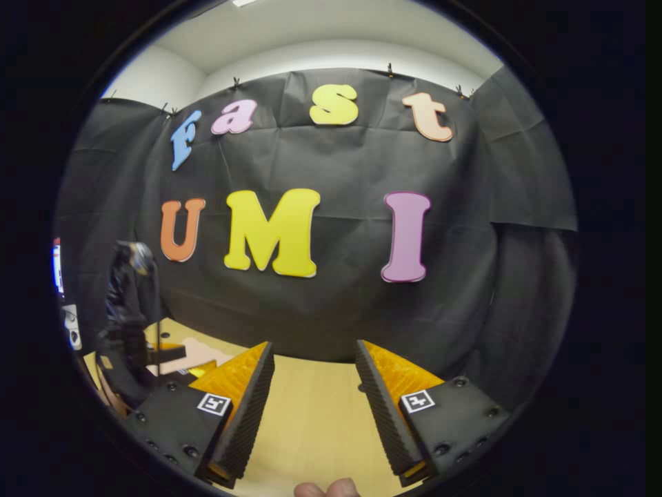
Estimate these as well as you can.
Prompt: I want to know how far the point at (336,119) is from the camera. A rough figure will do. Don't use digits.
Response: Seventy-six centimetres.

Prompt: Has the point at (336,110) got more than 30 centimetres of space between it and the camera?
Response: Yes.

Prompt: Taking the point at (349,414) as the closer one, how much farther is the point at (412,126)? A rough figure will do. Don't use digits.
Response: Twenty-five centimetres.

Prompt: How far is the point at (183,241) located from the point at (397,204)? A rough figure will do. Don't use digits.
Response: Ninety-three centimetres.

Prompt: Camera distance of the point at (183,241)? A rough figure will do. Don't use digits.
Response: Ninety centimetres.

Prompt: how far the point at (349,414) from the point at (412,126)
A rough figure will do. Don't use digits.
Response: One hundred thirteen centimetres.

